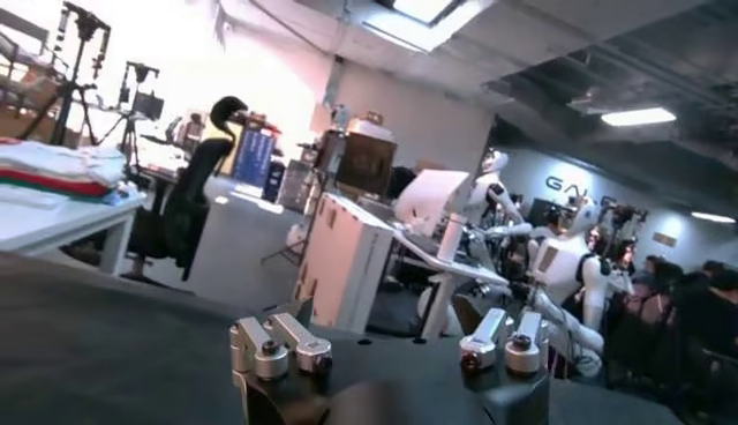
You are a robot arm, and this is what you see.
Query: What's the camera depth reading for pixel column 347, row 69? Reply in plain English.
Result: Depth: 7.73 meters.
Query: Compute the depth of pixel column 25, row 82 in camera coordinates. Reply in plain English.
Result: Roughly 3.47 meters.
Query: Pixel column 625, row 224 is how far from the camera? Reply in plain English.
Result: Maybe 2.45 meters.
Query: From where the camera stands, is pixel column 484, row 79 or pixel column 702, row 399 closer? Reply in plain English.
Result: Pixel column 702, row 399 is closer to the camera.
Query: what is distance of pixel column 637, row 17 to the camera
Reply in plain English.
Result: Roughly 3.73 meters from the viewpoint.
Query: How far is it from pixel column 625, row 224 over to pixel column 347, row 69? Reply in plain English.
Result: roughly 6.43 meters
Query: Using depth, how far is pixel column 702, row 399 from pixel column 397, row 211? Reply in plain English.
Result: It's about 2.50 meters.
